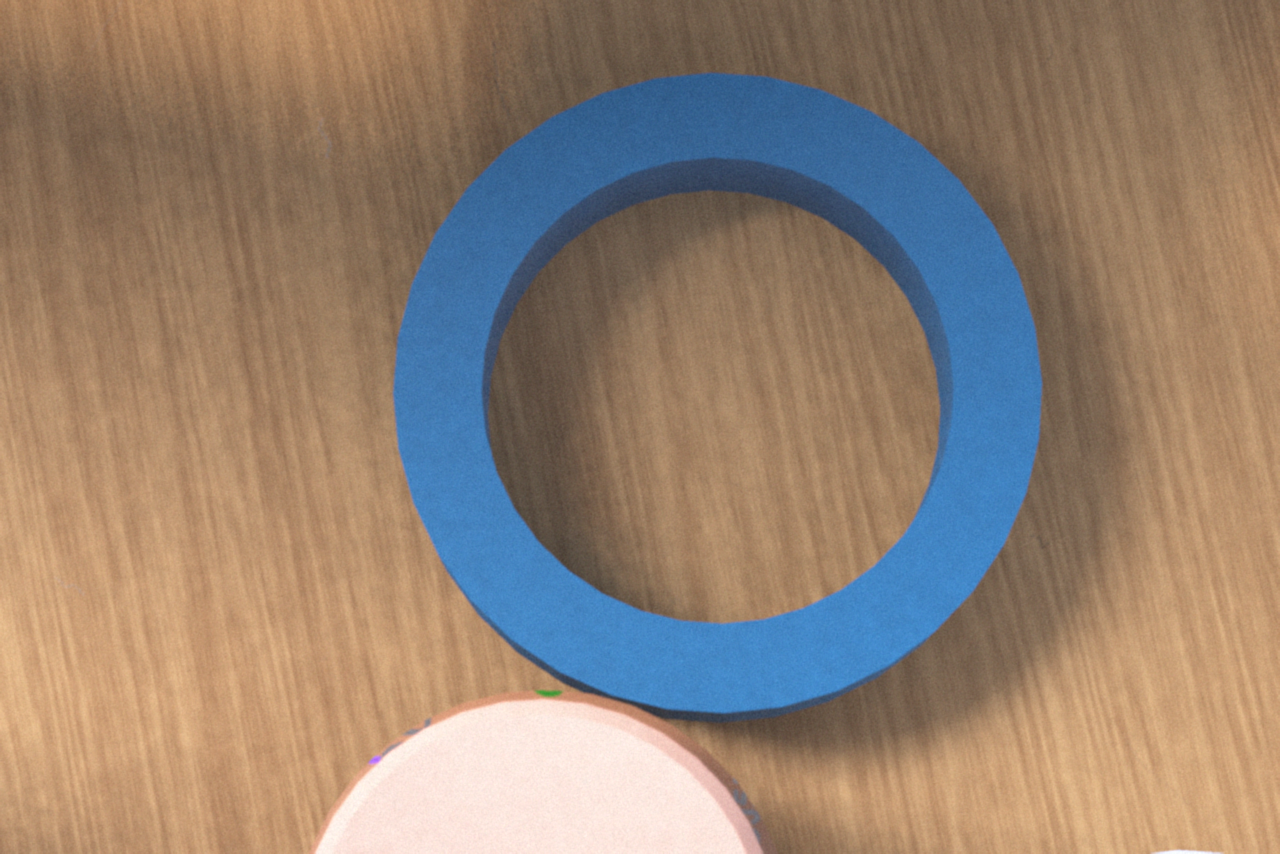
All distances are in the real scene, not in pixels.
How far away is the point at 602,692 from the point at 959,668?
0.063 meters

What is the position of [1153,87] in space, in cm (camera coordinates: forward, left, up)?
(56.7, -8.8, 5.8)

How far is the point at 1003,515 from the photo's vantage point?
532 millimetres

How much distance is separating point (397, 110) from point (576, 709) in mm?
183

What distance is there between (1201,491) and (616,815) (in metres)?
0.183

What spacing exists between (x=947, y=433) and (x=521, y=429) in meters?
0.072

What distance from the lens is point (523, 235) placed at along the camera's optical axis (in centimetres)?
53.8

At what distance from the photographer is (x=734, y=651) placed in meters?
0.528

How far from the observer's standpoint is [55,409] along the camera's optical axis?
0.558 meters

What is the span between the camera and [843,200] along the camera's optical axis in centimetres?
54.3

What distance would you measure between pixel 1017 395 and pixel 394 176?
0.371 feet

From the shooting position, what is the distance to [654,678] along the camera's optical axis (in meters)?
0.527

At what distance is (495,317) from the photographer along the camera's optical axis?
54.0cm

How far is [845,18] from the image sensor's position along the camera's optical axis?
569 millimetres

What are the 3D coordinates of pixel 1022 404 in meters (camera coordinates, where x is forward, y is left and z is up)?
(0.534, -0.061, 0.004)

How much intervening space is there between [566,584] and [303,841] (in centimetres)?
6.4

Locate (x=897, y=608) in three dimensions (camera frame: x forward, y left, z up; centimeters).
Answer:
(52.9, -4.1, -2.9)

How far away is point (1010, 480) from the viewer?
0.532m
